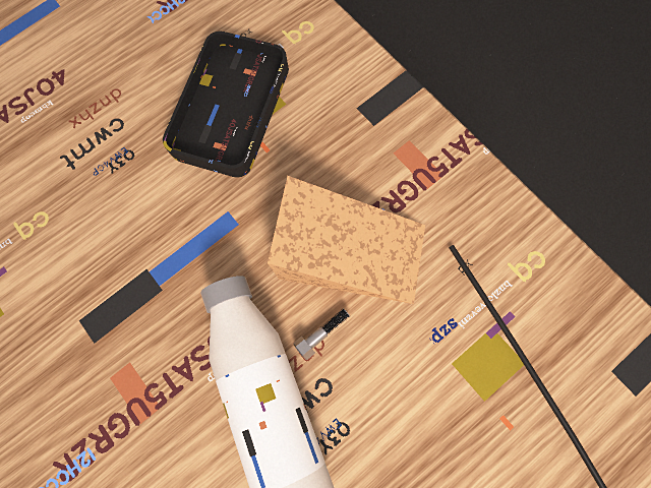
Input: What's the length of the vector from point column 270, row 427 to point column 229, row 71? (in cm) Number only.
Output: 26
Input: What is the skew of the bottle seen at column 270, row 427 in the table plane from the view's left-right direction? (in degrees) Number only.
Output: 68
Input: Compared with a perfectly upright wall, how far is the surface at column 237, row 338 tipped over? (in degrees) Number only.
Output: 71
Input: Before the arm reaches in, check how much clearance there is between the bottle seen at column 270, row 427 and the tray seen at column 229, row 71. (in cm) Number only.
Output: 8
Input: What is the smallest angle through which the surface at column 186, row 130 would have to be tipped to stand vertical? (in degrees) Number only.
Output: 89
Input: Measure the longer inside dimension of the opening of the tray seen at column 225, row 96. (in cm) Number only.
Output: 10
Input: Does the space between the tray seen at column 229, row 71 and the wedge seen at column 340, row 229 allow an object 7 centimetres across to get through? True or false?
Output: False
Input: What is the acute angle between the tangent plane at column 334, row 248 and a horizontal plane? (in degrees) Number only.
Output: 28
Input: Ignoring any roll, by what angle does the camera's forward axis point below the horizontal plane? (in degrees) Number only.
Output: 75
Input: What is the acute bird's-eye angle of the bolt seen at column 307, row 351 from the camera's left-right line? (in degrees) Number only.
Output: 40
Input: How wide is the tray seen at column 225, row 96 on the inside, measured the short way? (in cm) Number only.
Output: 6
